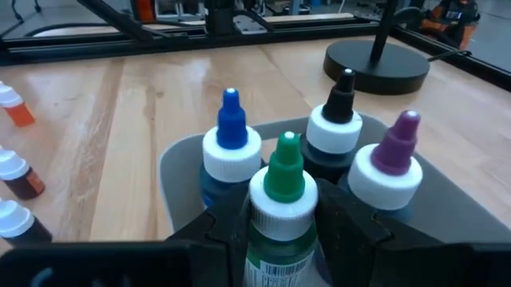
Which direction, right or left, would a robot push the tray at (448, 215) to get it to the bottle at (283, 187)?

Left.

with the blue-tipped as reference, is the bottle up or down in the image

Down.

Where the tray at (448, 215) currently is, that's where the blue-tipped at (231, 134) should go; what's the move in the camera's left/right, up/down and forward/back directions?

10.1 cm right, then 3.8 cm down, then 1.1 cm forward.

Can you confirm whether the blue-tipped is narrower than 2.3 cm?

Yes.

